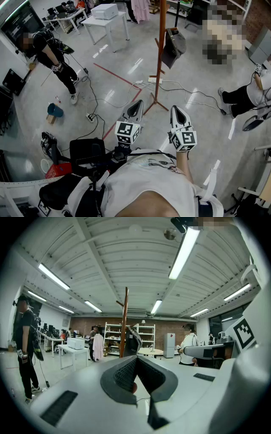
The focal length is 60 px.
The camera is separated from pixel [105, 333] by 377 cm.
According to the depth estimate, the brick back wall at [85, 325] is 411 cm from the camera.
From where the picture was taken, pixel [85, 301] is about 218 cm away.
